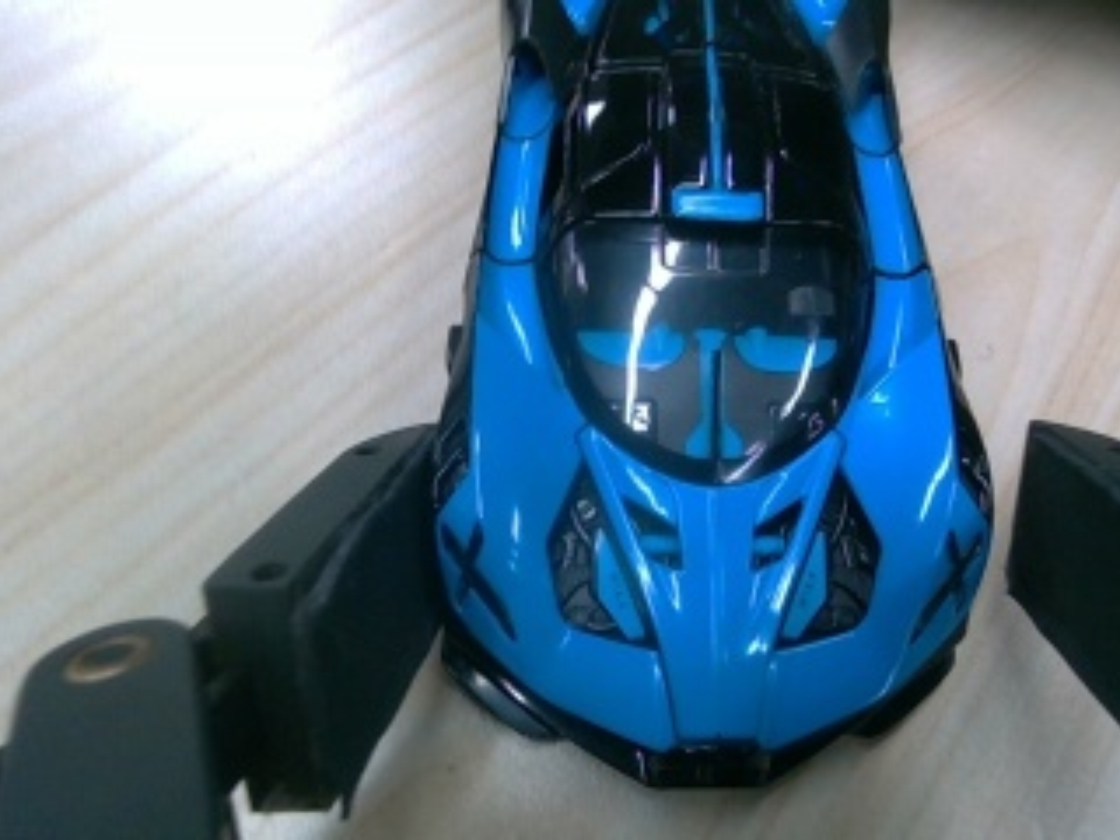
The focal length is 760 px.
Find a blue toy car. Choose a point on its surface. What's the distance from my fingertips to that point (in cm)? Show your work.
Where the fingertips would meet: pixel (723, 470), depth ≈ 11.4 cm
Blue toy car: pixel (712, 495), depth ≈ 7.8 cm
Forward = object depth - fingertip depth = 7.8 - 11.4 = -3.6 cm
Right of the fingertips ≈ -0.4 cm
Down from the fingertips ≈ 0.0 cm
Total distance = √(forward² + right² + down²) = √((-3.6)² + (-0.4)² + 0.0²) = 3.6 cm
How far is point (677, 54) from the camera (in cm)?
9.2
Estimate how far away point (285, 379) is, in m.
0.12
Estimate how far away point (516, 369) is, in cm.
8.3
